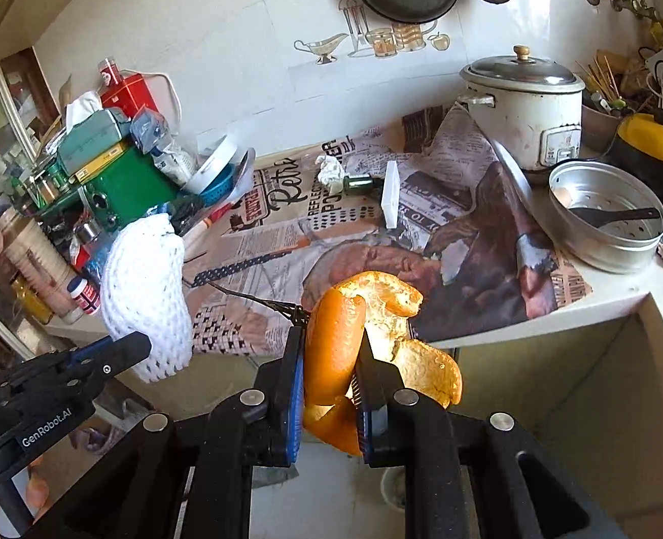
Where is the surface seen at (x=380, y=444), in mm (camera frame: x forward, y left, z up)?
(64, -12, -41)

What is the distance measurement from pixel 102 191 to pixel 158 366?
2.012 ft

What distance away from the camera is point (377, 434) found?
0.220 ft

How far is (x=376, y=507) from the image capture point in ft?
2.55

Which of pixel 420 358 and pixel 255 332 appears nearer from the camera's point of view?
pixel 420 358

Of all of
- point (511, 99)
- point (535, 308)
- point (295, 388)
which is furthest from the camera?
point (511, 99)

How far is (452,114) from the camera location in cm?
55.0

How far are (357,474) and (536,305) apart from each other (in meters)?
0.85

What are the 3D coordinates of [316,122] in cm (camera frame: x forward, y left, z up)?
(74.5, 3.8, 37.9)

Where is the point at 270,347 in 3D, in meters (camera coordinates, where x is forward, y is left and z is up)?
(0.421, 0.084, -0.110)

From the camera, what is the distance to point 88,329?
21.85 inches

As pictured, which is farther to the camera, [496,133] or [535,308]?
[496,133]

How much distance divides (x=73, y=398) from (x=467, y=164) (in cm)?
59.5

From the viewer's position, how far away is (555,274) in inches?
13.54

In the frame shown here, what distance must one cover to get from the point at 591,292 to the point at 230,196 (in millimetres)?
740

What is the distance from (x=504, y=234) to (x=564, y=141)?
0.22 meters

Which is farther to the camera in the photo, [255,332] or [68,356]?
[255,332]

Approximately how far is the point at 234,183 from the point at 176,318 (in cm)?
62.9

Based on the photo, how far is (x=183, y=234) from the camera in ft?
1.98

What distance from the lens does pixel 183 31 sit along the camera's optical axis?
1.848 ft

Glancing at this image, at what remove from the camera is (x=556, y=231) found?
1.263 feet

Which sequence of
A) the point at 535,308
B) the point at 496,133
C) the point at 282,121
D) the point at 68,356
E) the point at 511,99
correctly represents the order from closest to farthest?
the point at 68,356 < the point at 535,308 < the point at 511,99 < the point at 496,133 < the point at 282,121

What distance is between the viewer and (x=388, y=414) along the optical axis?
7.4 centimetres
